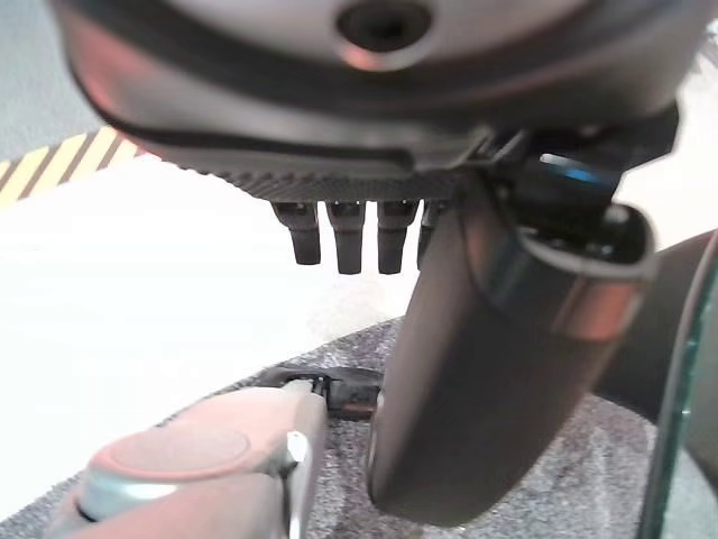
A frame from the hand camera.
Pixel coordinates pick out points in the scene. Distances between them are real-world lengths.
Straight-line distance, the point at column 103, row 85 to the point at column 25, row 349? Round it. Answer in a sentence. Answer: A string stretched from the point at column 103, row 85 to the point at column 25, row 349 would measure 61 cm.
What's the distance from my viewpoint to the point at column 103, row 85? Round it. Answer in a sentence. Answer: The z-distance from the camera to the point at column 103, row 85 is 5 cm.
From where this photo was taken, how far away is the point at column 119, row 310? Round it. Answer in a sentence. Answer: The point at column 119, row 310 sits 49 cm from the camera.
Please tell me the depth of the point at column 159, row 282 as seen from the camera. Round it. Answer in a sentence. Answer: The point at column 159, row 282 appears at a camera distance of 51 cm.
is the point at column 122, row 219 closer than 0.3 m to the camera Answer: No.
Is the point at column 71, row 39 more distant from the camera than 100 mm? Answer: No.
